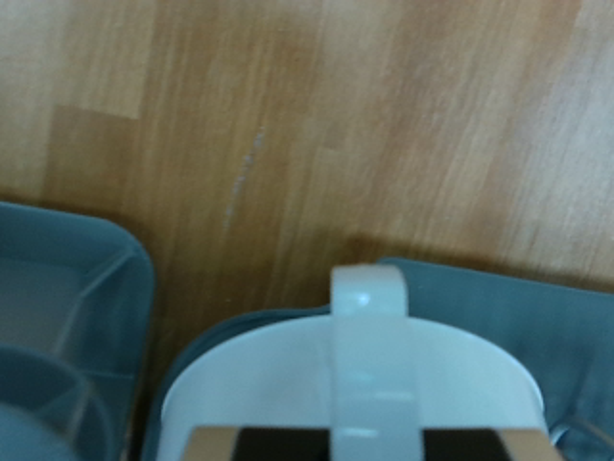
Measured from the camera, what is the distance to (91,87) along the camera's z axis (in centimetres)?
19.9

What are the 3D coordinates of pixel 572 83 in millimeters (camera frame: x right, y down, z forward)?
(98, -56, 227)

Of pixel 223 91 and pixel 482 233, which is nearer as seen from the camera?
pixel 223 91

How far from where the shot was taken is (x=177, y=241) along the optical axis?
21.9cm

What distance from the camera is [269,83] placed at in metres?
0.208

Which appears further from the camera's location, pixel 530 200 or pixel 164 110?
pixel 530 200

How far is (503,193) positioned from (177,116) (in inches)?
5.09

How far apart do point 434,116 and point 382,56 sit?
3.0cm

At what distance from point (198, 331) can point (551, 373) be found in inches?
5.62

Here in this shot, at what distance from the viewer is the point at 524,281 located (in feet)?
0.740

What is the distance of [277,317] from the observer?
201mm

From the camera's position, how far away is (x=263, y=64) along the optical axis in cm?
20.6

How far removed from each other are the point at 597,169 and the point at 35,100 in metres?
0.212

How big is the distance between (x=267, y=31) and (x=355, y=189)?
0.214 feet

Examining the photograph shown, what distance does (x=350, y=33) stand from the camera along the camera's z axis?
0.207 metres

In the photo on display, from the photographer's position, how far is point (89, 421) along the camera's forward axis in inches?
4.60

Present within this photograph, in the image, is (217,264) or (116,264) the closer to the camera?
(116,264)

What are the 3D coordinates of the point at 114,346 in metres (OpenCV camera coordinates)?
(-0.073, 0.042, 0.211)

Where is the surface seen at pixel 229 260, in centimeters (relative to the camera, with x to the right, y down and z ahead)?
(-3.4, 1.2, 22.5)

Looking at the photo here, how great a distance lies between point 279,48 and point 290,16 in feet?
0.037

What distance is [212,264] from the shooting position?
224 mm
